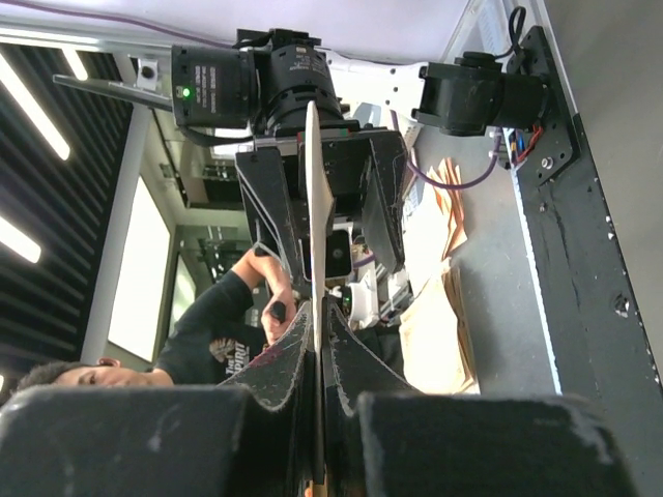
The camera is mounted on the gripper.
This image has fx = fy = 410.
- distance camera the point at (304, 330)
- The distance from the camera to the point at (304, 330) comes out to 5 inches.
- Is it the point at (301, 258) or the point at (231, 339) that's closer to the camera?
- Comparing the point at (301, 258) and the point at (231, 339), the smaller distance from the camera belongs to the point at (301, 258).
- How far do you reckon the point at (301, 258) is from the point at (88, 119)?
- The 3D distance between the point at (301, 258) and the point at (88, 119) comes to 183 inches.
- How much extra depth does the point at (88, 119) have over the point at (431, 148)?
- Taking the point at (431, 148) as the reference, the point at (88, 119) is farther away by 123 inches.
- Checking: how far is the point at (139, 217) from my camera right now?
- In camera coordinates, the point at (139, 217) has a depth of 174 inches.
- Depth to the point at (607, 29), please.
- The distance from the camera to the point at (607, 29) is 16 inches.
- Please give distance of the point at (139, 217) from the point at (607, 29).
- The Euclidean distance from the point at (139, 217) to the point at (607, 29) measures 184 inches.
